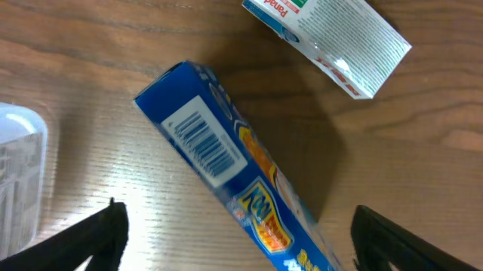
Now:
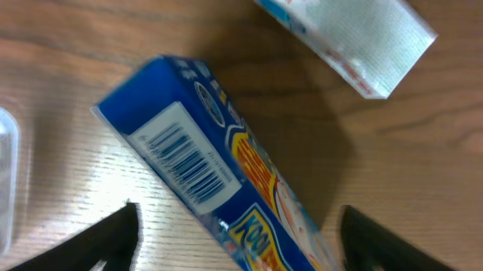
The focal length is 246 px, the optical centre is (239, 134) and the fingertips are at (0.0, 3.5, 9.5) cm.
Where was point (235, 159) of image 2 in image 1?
[242, 142]
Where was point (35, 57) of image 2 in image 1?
[64, 67]
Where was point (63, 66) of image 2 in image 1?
[87, 74]
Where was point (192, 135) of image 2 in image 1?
[209, 122]
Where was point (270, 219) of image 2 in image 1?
[271, 191]
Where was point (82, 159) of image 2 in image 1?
[101, 157]
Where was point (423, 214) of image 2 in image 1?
[413, 206]
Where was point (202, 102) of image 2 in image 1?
[215, 98]
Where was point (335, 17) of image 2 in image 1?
[324, 27]
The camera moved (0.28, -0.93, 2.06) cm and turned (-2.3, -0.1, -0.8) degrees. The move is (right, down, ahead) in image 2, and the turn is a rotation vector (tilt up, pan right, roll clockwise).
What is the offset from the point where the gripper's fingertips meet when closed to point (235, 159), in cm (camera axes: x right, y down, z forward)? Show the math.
Same point in image 1: (242, 142)
Lens distortion: small
Corrected for the turn = (242, 142) rotated by (2.3, 0.1, 0.8) degrees = (242, 132)
Shift in y = 132 - 159 = -27 px
Pixels from centre = 132 - 134 = -2 px
Depth = (focal length * move down - pixels from centre * move ahead) / shift = (246 * (-0.93) - (-2) * 2.06) / (-27) = (-228.78 - (-4.12)) / (-27) = -224.66 / (-27) = 8.3 cm
Right of the camera = (x - centre x) * depth / focal length = (235 - 239) * 8.3 / 246 = -0.1 cm
Down from the camera = (y - centre y) * depth / focal length = (159 - 134) * 8.3 / 246 = 0.8 cm
Offset = (right, down, depth) - fingertips = (-0.1, 0.8, 8.3) - (0.0, 3.5, 9.5) = (-0.1, -2.7, -1.2) cm
Between the fingers? no
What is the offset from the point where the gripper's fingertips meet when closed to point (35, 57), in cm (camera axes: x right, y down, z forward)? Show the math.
Same point in image 1: (64, 67)
Lens distortion: small
Corrected for the turn = (64, 67) rotated by (2.3, 0.1, 0.8) degrees = (64, 54)
Shift in x = 64 - 35 = 29 px
Pixels from centre = 64 - 239 = -175 px
Depth = (focal length * move right - pixels from centre * move ahead) / shift = (246 * 0.28 - (-175) * 2.06) / 29 = (68.88 - (-360.5)) / 29 = 429.38 / 29 = 14.8 cm
Right of the camera = (x - centre x) * depth / focal length = (35 - 239) * 14.8 / 246 = -12.3 cm
Down from the camera = (y - centre y) * depth / focal length = (57 - 134) * 14.8 / 246 = -4.6 cm
Offset = (right, down, depth) - fingertips = (-12.3, -4.6, 14.8) - (0.0, 3.5, 9.5) = (-12.3, -8.1, 5.3) cm
Between the fingers? no
